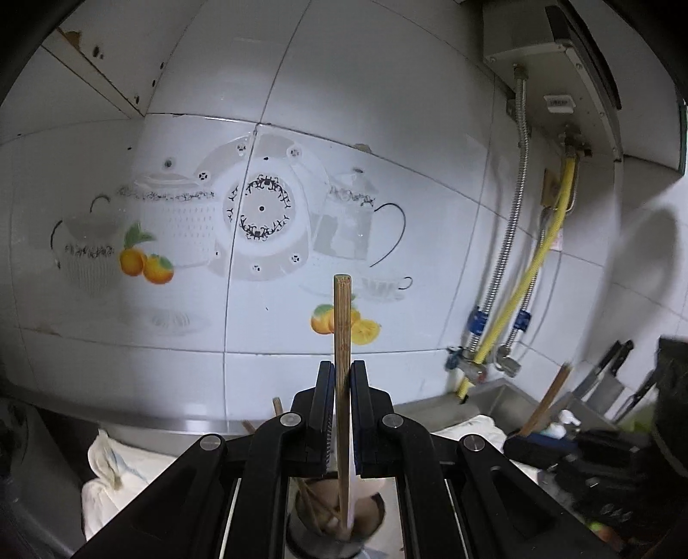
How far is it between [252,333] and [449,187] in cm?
32.1

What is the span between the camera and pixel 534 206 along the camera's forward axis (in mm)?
435

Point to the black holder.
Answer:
[336, 523]

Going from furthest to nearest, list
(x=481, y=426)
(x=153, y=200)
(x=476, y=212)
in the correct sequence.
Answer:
(x=481, y=426) → (x=476, y=212) → (x=153, y=200)

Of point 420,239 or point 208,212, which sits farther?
point 420,239

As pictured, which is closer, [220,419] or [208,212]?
[208,212]

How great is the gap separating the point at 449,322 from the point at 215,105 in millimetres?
445

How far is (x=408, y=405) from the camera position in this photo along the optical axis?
17.23 inches

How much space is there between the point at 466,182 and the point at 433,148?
80mm

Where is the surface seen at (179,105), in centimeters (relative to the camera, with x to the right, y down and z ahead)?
(-15.9, -18.5, 16.6)

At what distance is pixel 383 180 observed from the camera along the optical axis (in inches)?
11.27

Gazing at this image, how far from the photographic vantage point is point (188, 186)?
0.671 feet

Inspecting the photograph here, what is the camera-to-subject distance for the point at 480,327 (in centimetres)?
40.4

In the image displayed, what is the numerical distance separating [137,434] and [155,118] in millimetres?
365

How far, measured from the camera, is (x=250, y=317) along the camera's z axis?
0.916 feet

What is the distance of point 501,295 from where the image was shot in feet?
1.514

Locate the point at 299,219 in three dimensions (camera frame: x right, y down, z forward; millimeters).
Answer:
(-46, -82, 264)

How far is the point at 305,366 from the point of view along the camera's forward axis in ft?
1.090
